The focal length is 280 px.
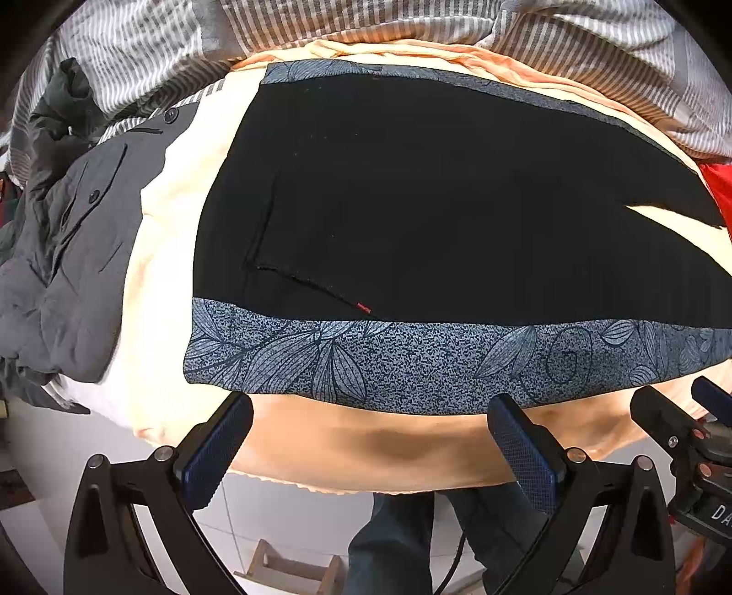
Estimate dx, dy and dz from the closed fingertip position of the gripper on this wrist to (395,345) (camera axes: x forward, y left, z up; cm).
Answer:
(4.9, -2.0, 1.3)

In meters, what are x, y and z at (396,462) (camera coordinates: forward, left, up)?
(0.182, -0.023, -0.108)

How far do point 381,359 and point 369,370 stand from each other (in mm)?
10

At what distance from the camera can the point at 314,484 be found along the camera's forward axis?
189 millimetres

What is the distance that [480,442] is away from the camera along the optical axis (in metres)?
0.175

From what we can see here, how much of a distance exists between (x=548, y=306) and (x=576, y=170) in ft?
0.598

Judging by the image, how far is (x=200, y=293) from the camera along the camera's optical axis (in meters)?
0.186

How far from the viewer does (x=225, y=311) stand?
0.599ft

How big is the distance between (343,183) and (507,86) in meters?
0.312

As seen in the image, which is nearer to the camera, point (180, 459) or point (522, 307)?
point (180, 459)

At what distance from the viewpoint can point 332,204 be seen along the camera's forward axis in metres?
0.199

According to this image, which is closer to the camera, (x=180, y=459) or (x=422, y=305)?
(x=180, y=459)

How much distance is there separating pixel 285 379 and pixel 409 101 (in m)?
0.289

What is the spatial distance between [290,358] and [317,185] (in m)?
0.131

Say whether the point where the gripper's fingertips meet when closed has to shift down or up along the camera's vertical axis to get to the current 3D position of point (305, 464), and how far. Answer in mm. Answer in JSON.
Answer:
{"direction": "down", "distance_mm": 80}

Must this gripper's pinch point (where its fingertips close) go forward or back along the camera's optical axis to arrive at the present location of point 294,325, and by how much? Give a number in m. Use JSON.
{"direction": "forward", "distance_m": 0.052}

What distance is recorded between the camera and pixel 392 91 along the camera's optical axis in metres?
0.242

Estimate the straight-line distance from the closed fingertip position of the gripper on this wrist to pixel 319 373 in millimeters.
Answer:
53

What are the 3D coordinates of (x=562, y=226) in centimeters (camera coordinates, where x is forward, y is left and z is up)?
(19.8, -17.5, 7.5)

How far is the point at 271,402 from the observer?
0.189 m

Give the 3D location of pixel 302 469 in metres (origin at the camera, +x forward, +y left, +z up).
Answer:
(0.187, 0.047, -0.120)

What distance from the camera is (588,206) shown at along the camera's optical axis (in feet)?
0.671

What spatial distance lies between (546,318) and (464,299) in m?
0.069

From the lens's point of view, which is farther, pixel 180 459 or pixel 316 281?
pixel 316 281

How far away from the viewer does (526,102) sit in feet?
0.843
